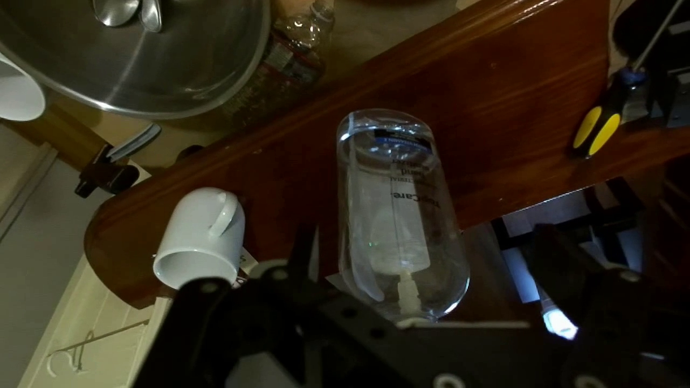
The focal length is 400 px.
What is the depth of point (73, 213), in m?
1.795
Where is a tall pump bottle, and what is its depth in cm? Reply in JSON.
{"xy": [399, 205], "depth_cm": 29.1}
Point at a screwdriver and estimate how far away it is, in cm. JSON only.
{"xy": [598, 129], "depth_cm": 38.1}
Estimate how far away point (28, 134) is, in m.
1.771
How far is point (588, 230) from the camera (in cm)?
154.0
